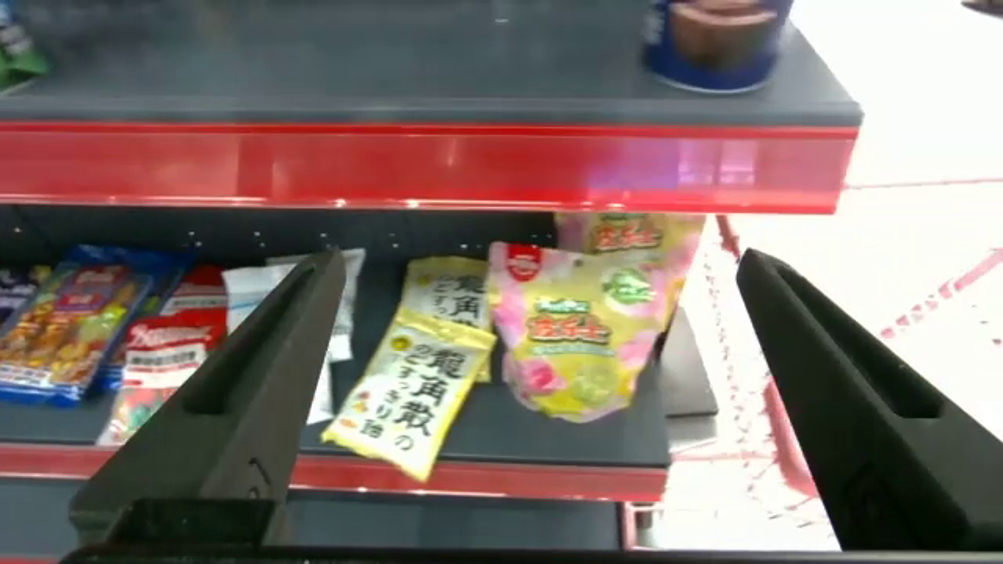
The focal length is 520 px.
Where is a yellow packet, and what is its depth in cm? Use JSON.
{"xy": [401, 404], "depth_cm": 58.2}
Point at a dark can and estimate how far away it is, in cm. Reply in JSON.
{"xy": [712, 38], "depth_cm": 24.5}
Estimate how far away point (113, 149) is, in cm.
29.6
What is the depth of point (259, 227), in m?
0.729
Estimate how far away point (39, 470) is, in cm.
60.3
